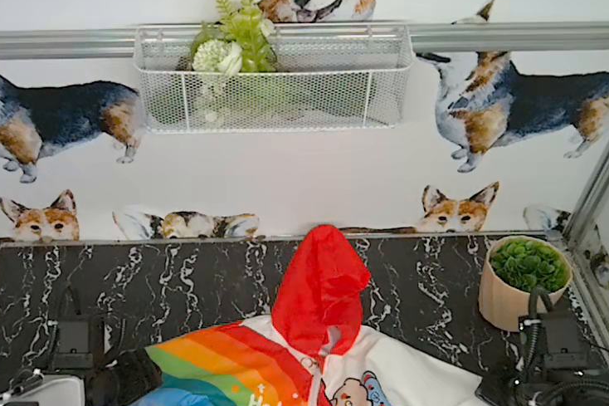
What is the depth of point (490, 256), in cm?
106.4
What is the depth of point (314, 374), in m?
1.02
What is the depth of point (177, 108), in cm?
89.8
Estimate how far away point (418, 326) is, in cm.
110.3
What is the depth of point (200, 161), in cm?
115.8
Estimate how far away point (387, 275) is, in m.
1.19
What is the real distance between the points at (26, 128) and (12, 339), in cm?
37.1
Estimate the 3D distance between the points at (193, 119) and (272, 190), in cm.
33.2
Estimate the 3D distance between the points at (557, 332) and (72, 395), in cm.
56.5
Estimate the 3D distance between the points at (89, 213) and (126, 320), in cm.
26.1
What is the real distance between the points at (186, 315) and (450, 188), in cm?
56.8
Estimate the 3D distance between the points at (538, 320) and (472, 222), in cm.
57.0
